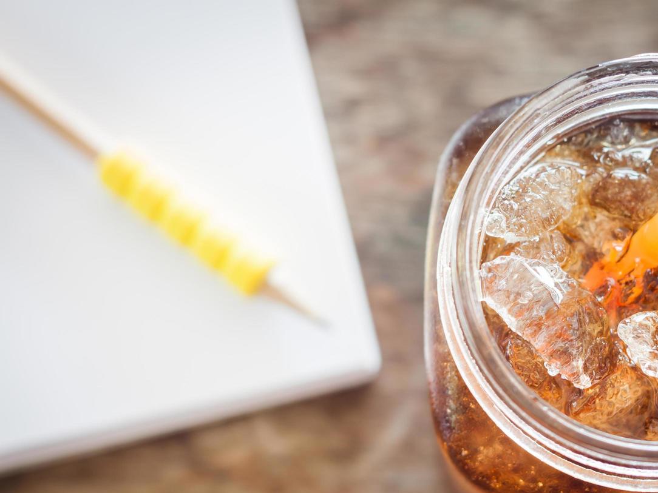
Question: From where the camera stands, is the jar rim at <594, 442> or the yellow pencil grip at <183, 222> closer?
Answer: Of the two, the jar rim at <594, 442> and the yellow pencil grip at <183, 222>, the one nearest the camera is the jar rim.

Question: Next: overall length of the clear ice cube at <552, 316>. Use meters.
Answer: The estimated length of the clear ice cube at <552, 316> is 0.027 meters.

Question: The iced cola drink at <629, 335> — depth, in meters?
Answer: In this image, the depth of the iced cola drink at <629, 335> is roughly 0.177 meters.

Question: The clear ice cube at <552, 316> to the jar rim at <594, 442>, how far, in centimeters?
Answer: Between the clear ice cube at <552, 316> and the jar rim at <594, 442>, the distance is 2.4 centimeters.

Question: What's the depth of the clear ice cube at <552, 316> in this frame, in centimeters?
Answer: From the lens, the clear ice cube at <552, 316> is about 17.7 centimeters away.

